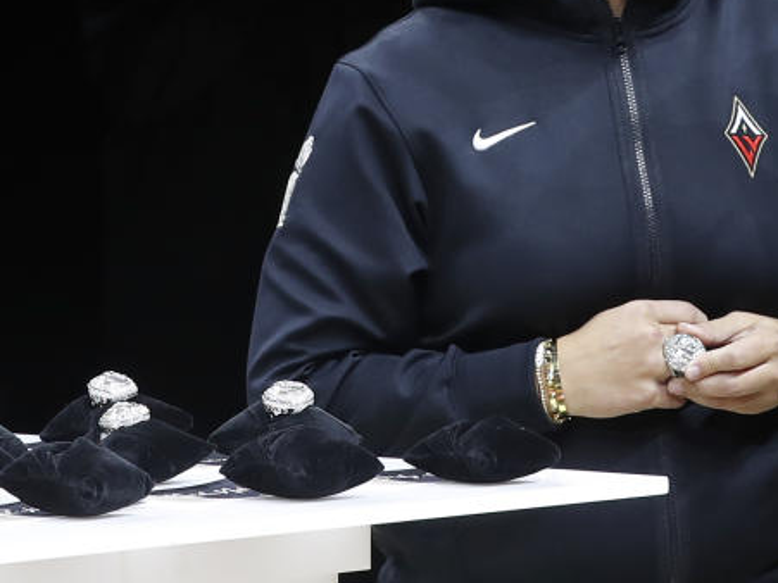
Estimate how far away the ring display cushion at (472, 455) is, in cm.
1034.7
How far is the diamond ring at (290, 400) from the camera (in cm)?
1038.8
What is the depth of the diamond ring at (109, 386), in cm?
1037.3
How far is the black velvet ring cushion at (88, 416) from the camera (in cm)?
1037.2
